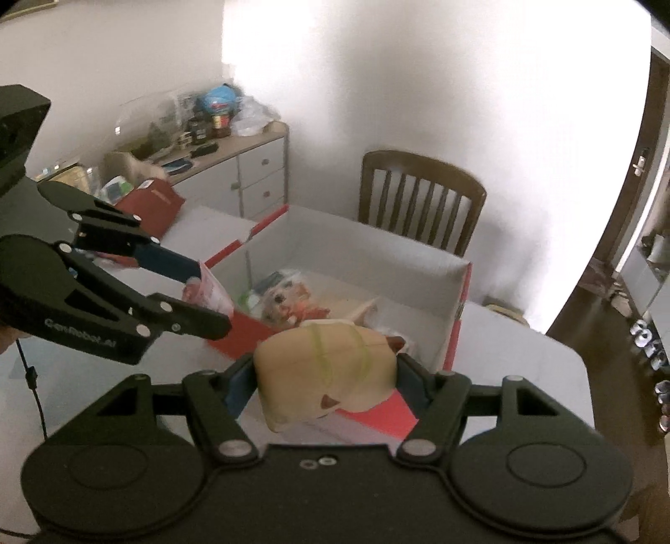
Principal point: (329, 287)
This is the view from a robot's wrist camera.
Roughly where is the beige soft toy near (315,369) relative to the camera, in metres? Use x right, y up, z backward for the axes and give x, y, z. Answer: (-0.005, -0.033, -0.118)
